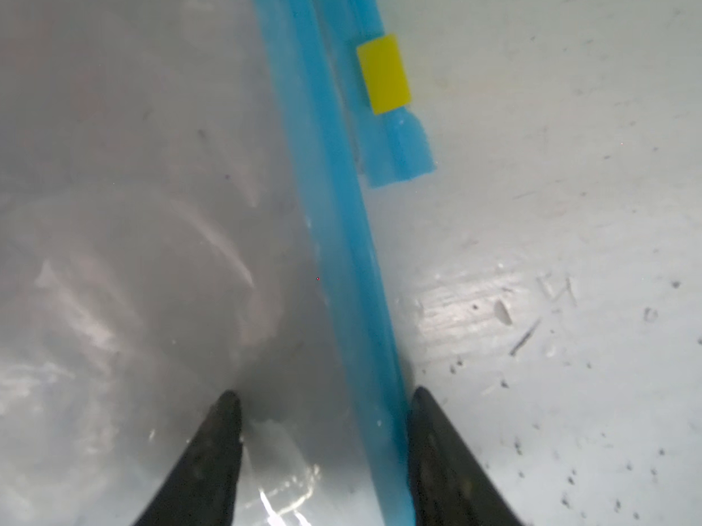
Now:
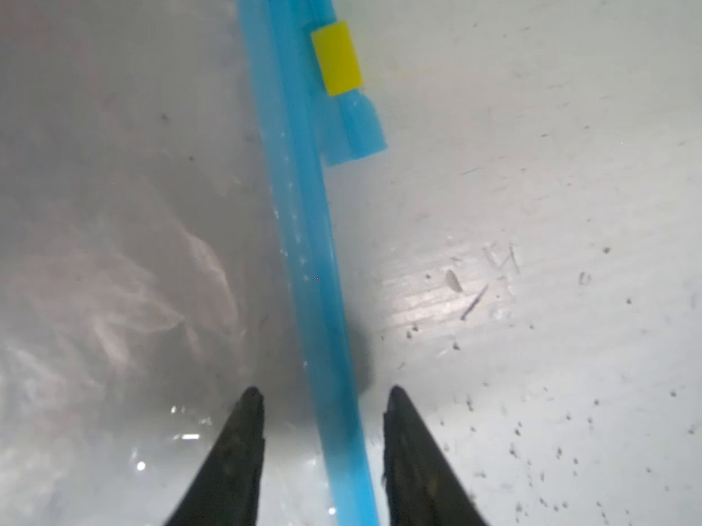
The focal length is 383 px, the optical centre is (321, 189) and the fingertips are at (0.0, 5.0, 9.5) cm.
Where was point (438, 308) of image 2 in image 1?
[485, 342]
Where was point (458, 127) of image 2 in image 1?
[514, 146]
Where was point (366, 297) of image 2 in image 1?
[407, 327]
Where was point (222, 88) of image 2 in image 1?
[255, 105]
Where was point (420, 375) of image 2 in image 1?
[464, 412]
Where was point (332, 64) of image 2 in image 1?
[379, 80]
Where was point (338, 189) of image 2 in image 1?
[381, 212]
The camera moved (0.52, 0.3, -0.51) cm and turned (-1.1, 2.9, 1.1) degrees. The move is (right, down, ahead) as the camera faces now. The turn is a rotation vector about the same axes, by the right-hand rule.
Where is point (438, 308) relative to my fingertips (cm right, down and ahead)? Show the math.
In image 1: (485, 342)
Lens distortion: small
With the camera's turn undone = (485, 342) rotated by (1.1, -2.9, -1.1) degrees = (464, 328)
Shift in x = 464 − 438 = 26 px
Pixels from centre = 464 − 321 = 143 px
Depth = (focal length × move right − pixels from centre × move ahead) ÷ shift = (383 × 0.52 − 143 × (-0.51)) ÷ 26 = (199.16 − (-72.93)) ÷ 26 = 272.09 ÷ 26 = 10.5 cm
Right of the camera ≈ 3.2 cm
Down from the camera ≈ 3.1 cm
Offset = (right, down, depth) − fingertips = (3.2, 3.1, 10.5) − (0.0, 5.0, 9.5) = (3.2, -1.9, 1.0) cm
Is that point where the fingertips would close? no
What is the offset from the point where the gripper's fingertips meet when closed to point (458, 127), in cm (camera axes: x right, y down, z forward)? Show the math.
In image 1: (514, 146)
Lens distortion: small
With the camera's turn undone = (514, 146) rotated by (1.1, -2.9, -1.1) degrees = (490, 136)
Shift in x = 490 − 458 = 32 px
Pixels from centre = 490 − 321 = 169 px
Depth = (focal length × move right − pixels from centre × move ahead) ÷ shift = (383 × 0.52 − 169 × (-0.51)) ÷ 32 = (199.16 − (-86.19)) ÷ 32 = 285.35 ÷ 32 = 8.9 cm
Right of the camera = (x − centre x) × depth ÷ focal length = (458 − 321) × 8.9 ÷ 383 = 3.2 cm
Down from the camera = (y − centre y) × depth ÷ focal length = (127 − 189) × 8.9 ÷ 383 = -1.4 cm
Offset = (right, down, depth) − fingertips = (3.2, -1.4, 8.9) − (0.0, 5.0, 9.5) = (3.2, -6.4, -0.6) cm
Is that point where the fingertips would close? no
